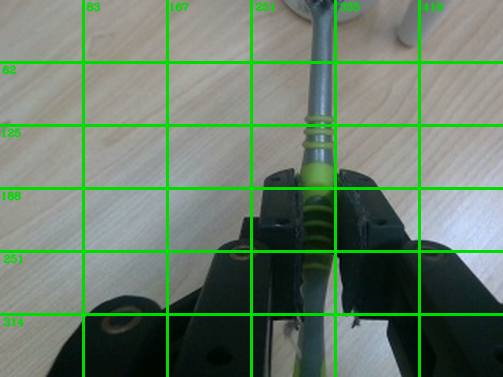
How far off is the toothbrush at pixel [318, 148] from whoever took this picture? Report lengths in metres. Approximately 0.103 m
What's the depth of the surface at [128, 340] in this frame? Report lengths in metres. Approximately 0.056 m
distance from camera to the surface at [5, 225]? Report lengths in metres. Approximately 0.212 m
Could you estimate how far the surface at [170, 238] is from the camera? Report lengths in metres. Approximately 0.199 m
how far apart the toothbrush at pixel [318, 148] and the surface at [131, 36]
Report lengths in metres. Approximately 0.181 m
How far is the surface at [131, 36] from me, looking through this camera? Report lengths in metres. Approximately 0.229 m
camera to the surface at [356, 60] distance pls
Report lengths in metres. Approximately 0.209 m
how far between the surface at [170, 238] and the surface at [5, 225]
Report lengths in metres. Approximately 0.098 m
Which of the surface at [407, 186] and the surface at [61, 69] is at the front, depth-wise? The surface at [407, 186]
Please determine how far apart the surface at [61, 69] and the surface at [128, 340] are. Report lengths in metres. Approximately 0.224 m
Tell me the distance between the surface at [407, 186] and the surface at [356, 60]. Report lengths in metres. Approximately 0.085 m
